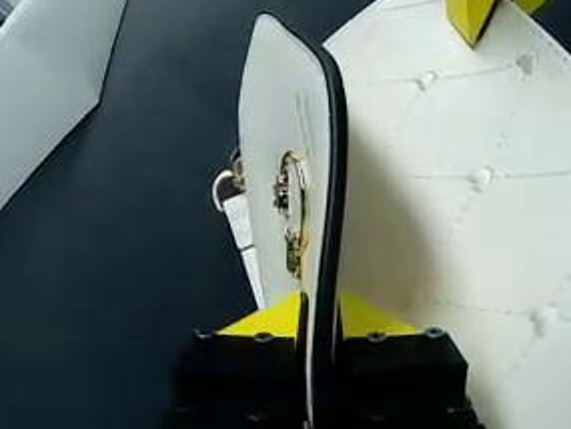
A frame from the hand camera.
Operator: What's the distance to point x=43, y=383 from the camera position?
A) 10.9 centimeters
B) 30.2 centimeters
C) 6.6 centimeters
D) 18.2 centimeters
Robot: B
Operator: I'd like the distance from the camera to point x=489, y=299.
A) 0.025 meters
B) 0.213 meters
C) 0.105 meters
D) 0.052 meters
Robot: C
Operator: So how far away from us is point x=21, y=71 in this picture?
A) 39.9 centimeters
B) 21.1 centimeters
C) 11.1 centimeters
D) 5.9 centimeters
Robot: A
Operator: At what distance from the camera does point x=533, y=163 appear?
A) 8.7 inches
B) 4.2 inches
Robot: B
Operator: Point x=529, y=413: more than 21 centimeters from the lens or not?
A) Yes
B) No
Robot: B
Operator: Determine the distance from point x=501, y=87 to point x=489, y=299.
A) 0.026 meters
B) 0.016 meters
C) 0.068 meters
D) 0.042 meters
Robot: C
